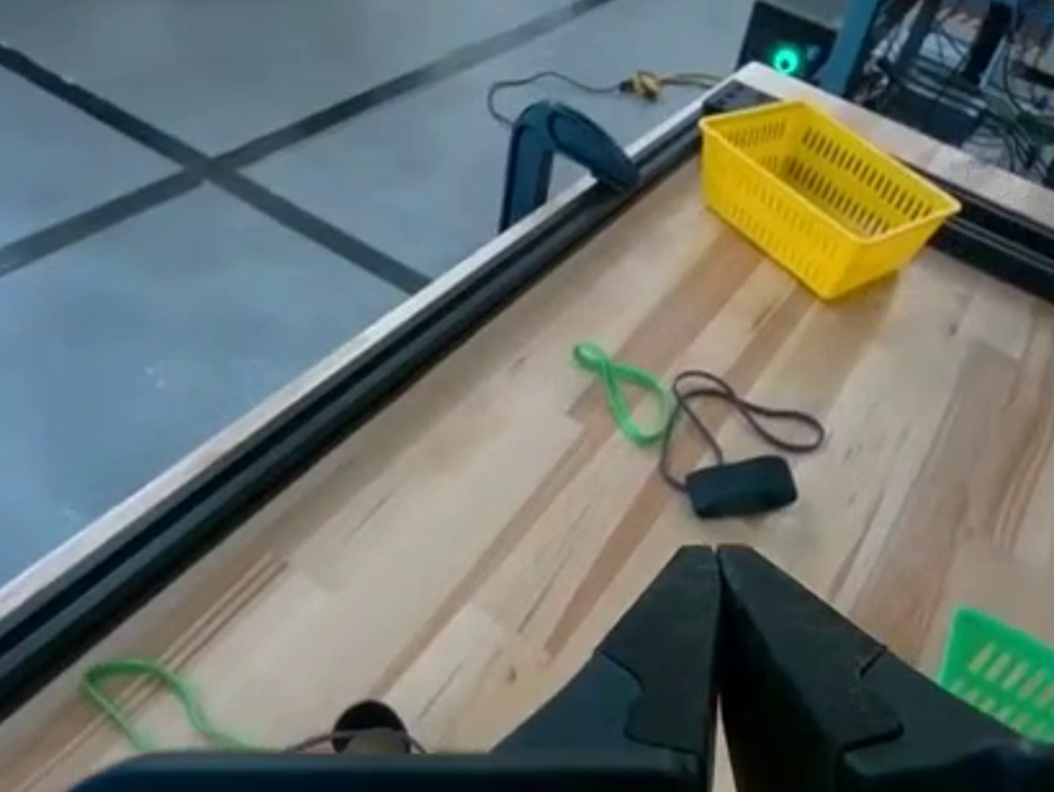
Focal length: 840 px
- From what you can see, is the yellow basket @ <780, 140> narrow enough to fit between fingers opened to 30 cm? Return JSON.
- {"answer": true}
- Toward the yellow basket @ <780, 140>, how far does the green basket @ <1027, 682> need to go in each camera direction: left/right, up/down, forward/back? (Unit: cm) Use signs: + is right and down and forward. Return JSON.
- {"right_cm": -5.0, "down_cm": -31.7, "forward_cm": 29.0}
